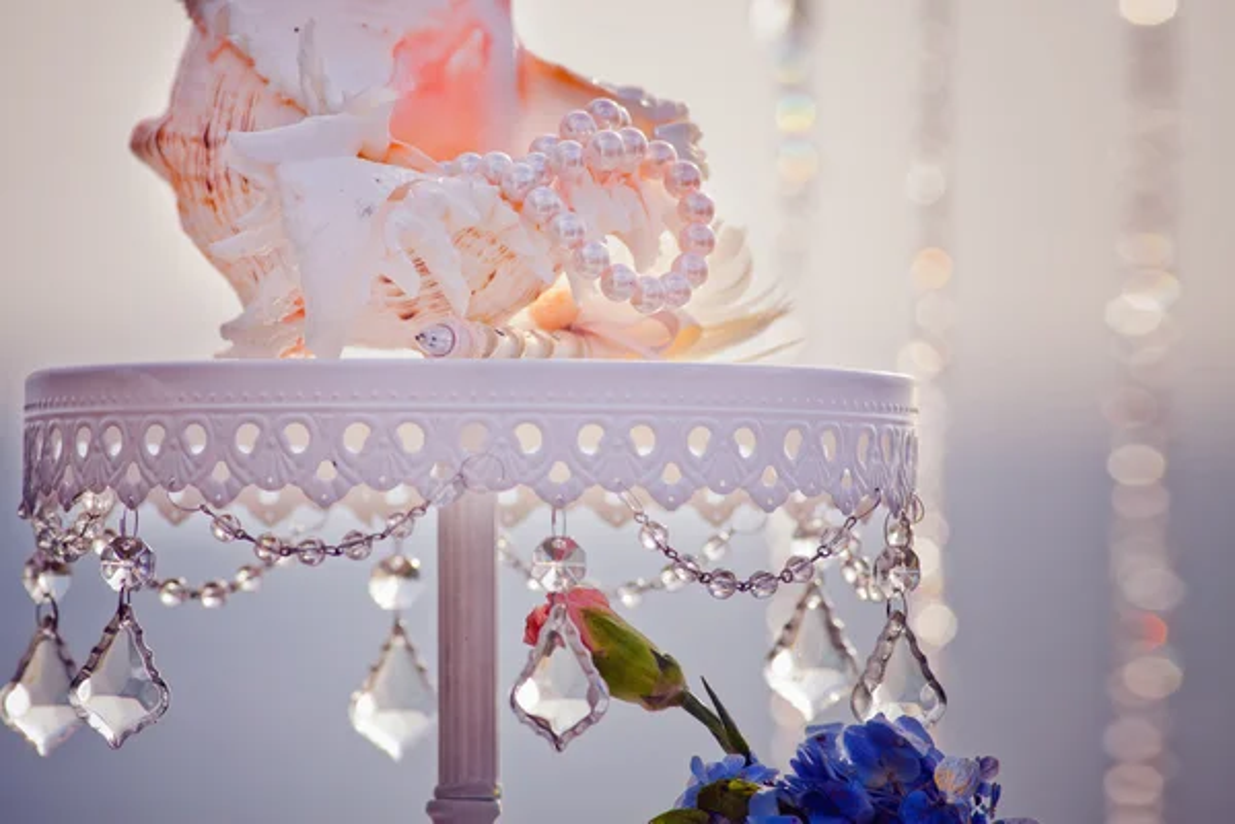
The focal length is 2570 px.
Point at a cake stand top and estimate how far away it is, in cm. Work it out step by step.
Location: (468, 429)
Edges: (29, 429), (912, 429)
Size in pixels = 912 - 29 = 883 px
Actual size ≈ 24.4 cm
Distance = focal length × actual size / size in pixels = 2570 × 24.4 / 883 = 71.0 cm
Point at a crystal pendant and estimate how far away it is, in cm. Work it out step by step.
Location: (560, 684)
Edges: (558, 604), (560, 750)
Size in pixels = √((560 - 558)² + (750 - 604)²) = 146 px
Actual size ≈ 4.0 cm
Distance = focal length × actual size / size in pixels = 2570 × 4.0 / 146 = 70.4 cm
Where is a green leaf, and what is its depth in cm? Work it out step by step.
Location: (729, 726)
Edges: (702, 678), (750, 763)
Size in pixels = √((750 - 702)² + (763 - 678)²) = 98 px
Actual size ≈ 2.7 cm
Distance = focal length × actual size / size in pixels = 2570 × 2.7 / 98 = 70.8 cm
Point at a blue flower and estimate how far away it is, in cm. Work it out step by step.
Location: (719, 775)
Edges: (686, 785), (770, 767)
Size in pixels = √((770 - 686)² + (785 - 767)²) = 86 px
Actual size ≈ 2.3 cm
Distance = focal length × actual size / size in pixels = 2570 × 2.3 / 86 = 68.7 cm
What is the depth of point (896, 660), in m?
0.748
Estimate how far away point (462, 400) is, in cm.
70.0
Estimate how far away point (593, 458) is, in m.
0.704
